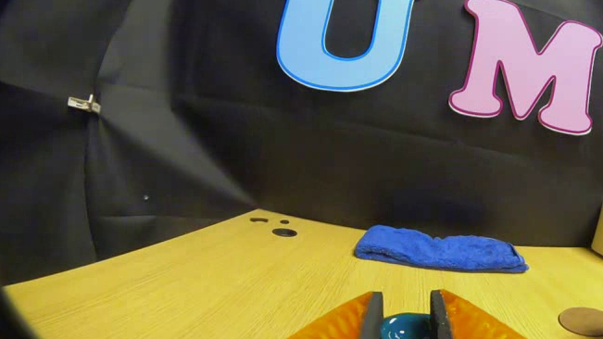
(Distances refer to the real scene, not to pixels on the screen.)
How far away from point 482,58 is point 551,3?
276 millimetres

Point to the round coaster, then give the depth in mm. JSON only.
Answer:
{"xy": [589, 321], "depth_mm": 187}

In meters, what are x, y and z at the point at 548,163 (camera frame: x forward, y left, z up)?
(0.469, -0.526, 0.010)

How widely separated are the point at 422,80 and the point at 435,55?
0.229ft

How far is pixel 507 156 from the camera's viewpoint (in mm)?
505

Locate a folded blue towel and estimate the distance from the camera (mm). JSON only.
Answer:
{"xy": [441, 249], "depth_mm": 516}

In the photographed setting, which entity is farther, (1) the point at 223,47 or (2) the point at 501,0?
(1) the point at 223,47

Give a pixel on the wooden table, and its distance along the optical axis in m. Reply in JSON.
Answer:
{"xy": [186, 291], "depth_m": 0.325}

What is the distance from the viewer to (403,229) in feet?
2.059

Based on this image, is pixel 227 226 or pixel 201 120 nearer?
pixel 227 226

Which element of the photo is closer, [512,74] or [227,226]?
[512,74]

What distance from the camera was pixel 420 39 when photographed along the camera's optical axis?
52.5 centimetres

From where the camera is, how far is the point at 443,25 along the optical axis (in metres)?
0.502

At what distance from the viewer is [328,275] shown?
1.419 feet

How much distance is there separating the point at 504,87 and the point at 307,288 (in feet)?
1.862

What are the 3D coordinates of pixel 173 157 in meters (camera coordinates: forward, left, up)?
(0.717, 0.340, 0.028)

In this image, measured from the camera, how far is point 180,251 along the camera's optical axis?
1.466ft

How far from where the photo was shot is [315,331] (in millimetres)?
98

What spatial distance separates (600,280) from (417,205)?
44.4cm

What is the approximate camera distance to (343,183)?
661 mm

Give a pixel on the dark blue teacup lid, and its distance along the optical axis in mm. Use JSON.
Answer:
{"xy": [406, 331], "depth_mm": 101}
